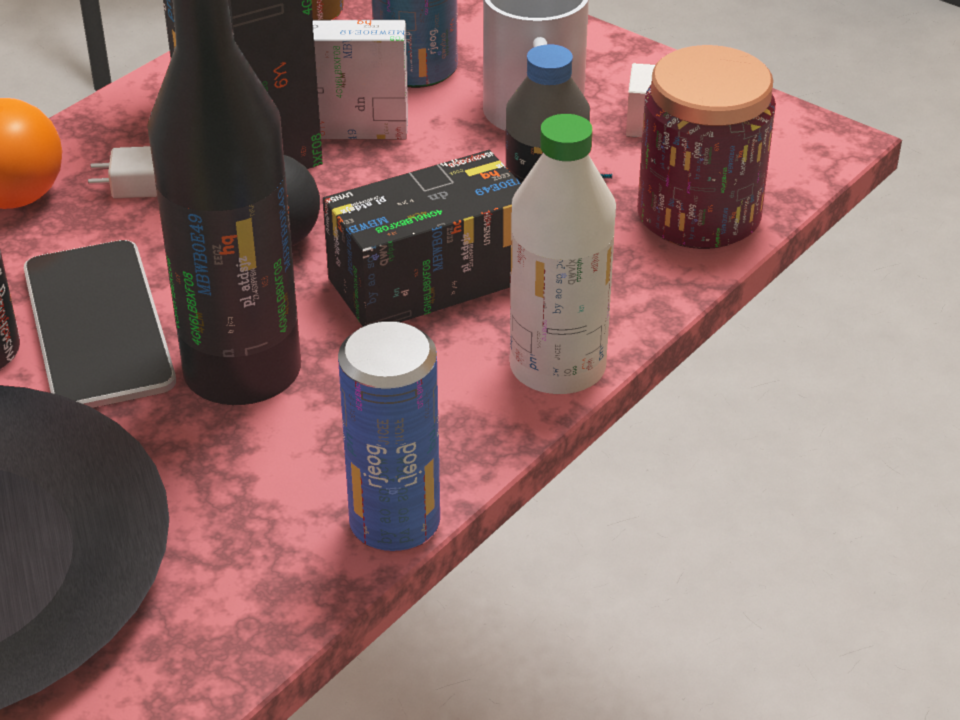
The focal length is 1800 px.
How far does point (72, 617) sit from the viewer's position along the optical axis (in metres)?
0.982

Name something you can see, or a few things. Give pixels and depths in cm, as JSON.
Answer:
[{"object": "charger", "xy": [128, 173], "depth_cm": 128.0}, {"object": "can", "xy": [391, 435], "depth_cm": 96.9}]

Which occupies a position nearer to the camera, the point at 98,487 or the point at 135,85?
the point at 98,487

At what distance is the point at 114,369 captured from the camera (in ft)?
3.746

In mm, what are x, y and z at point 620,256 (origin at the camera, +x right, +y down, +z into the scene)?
(97, -71, 1244)

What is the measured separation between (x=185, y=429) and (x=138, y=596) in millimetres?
156

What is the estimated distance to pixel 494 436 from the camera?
1.107m

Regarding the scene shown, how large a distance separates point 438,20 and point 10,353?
430 millimetres

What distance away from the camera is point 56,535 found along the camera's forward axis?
3.406 ft

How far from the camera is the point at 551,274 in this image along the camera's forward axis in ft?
3.526

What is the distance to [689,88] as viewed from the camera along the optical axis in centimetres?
119.0

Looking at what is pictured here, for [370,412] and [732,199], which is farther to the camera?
[732,199]

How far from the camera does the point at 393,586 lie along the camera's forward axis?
3.328 feet

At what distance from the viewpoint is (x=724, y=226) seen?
1.232 m

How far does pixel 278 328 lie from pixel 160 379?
0.291 feet

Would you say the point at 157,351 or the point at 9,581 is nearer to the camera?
the point at 9,581

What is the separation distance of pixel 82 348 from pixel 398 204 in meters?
0.224

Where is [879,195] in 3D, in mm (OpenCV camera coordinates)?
(566, -233, 2553)
